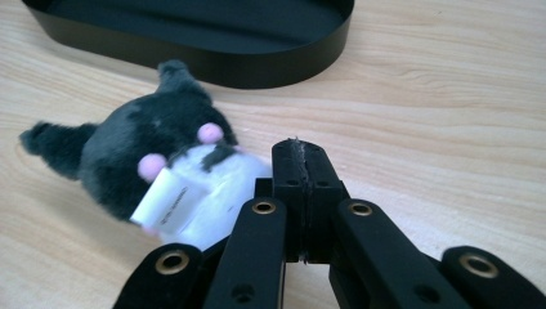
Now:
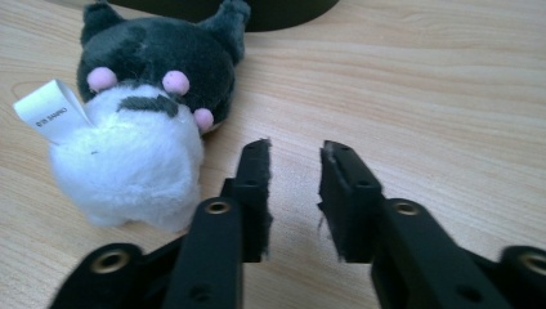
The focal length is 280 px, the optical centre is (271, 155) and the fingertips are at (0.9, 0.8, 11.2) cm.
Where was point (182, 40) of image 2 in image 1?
[179, 103]
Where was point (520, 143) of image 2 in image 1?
[526, 211]
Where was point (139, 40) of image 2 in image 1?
[149, 120]
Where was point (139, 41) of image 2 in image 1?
[150, 121]
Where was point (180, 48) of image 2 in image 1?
[185, 109]
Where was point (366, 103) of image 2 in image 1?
[367, 166]
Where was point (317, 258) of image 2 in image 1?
out of view
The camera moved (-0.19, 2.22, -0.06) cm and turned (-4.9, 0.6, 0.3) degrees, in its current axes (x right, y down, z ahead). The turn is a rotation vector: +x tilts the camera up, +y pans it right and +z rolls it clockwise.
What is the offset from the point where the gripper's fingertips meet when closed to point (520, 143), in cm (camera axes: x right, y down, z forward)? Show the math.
In image 1: (526, 211)
Lens distortion: small
Corrected for the turn = (526, 211) rotated by (4.9, -0.6, -0.3) degrees = (518, 185)
Shift in y = 185 − 143 = 42 px
Pixels from centre = 185 − 155 = 30 px
Depth = (focal length × move down − pixels from centre × move ahead) / shift = (280 × 2.22 − 30 × (-0.06)) / 42 = (621.6 − (-1.8)) / 42 = 623.4 / 42 = 14.8 cm
Right of the camera ≈ 13.3 cm
Down from the camera ≈ -0.6 cm
Offset = (right, down, depth) − fingertips = (13.3, -0.6, 14.8) − (0.9, 0.8, 11.2) = (12.4, -1.4, 3.6) cm
Is that point where the fingertips would close? no
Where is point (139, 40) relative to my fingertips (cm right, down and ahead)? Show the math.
In image 1: (149, 120)
Lens distortion: small
Corrected for the turn = (149, 120) rotated by (4.9, -0.6, -0.3) degrees = (143, 96)
Shift in y = 96 − 40 = 56 px
Pixels from centre = 96 − 155 = -59 px
Depth = (focal length × move down − pixels from centre × move ahead) / shift = (280 × 2.22 − (-59) × (-0.06)) / 56 = (621.6 − 3.54) / 56 = 618.06 / 56 = 11.0 cm
Right of the camera = (x − centre x) × depth / focal length = (139 − 271) × 11.0 / 280 = -5.2 cm
Down from the camera = (y − centre y) × depth / focal length = (40 − 155) × 11.0 / 280 = -4.5 cm
Offset = (right, down, depth) − fingertips = (-5.2, -4.5, 11.0) − (0.9, 0.8, 11.2) = (-6.1, -5.3, -0.2) cm
Is that point where the fingertips would close? no
